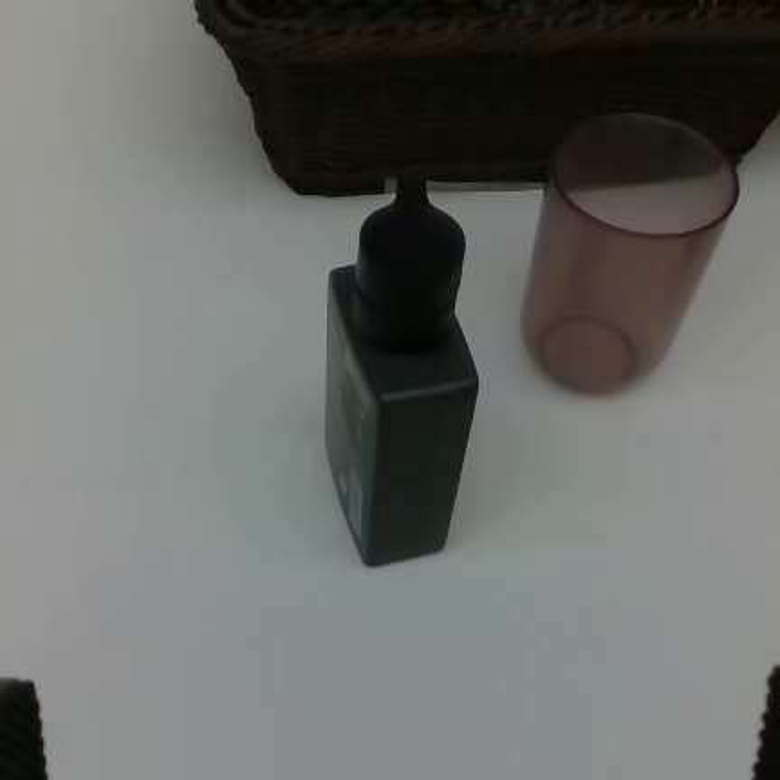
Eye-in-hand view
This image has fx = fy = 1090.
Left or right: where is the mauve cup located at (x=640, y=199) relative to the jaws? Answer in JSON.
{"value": "right"}
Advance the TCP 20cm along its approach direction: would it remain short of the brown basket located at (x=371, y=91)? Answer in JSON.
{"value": true}
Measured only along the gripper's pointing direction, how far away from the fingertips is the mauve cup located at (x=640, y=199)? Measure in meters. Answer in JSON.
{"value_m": 0.314}
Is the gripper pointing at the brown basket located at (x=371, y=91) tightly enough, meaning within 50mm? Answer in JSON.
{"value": true}
